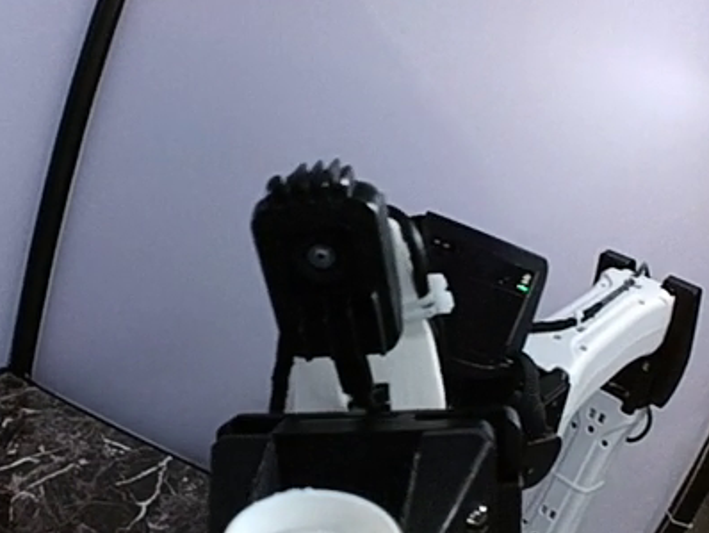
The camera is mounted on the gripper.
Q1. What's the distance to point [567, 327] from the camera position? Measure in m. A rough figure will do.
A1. Roughly 0.39 metres.

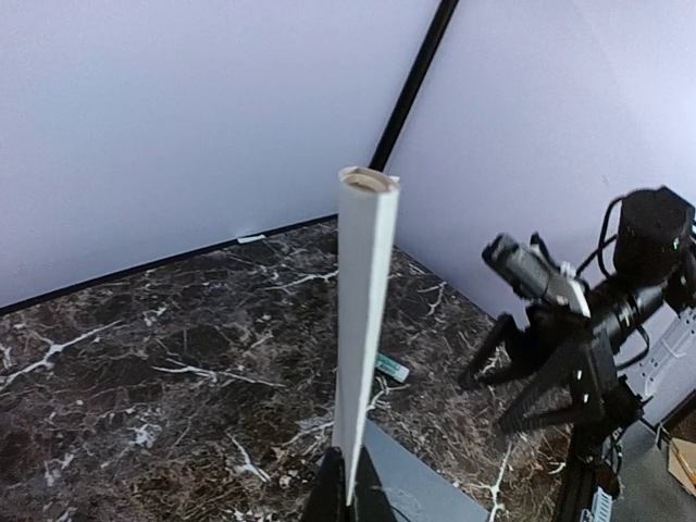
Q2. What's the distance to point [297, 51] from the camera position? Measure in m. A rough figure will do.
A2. Roughly 0.55 metres.

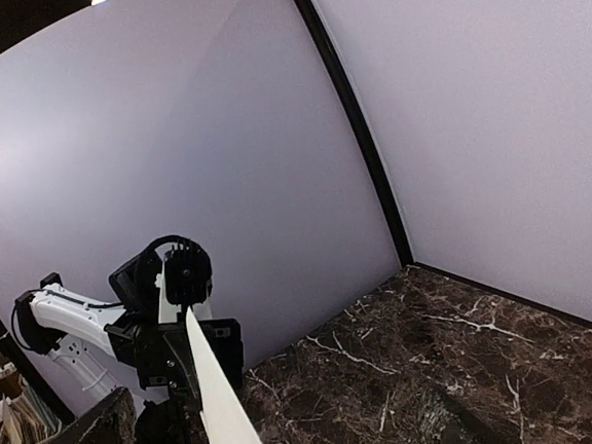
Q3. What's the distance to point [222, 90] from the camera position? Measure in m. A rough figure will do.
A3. Roughly 0.74 metres.

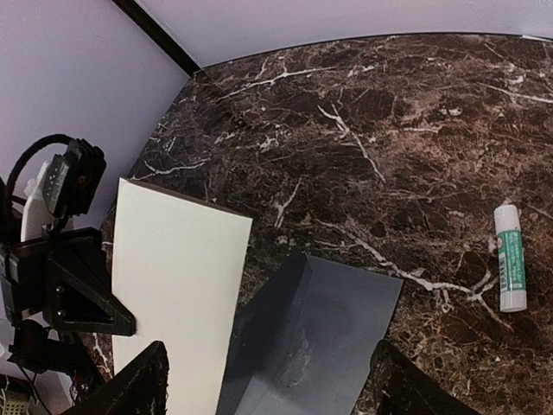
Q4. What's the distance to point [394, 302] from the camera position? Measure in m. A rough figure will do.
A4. Roughly 0.24 metres.

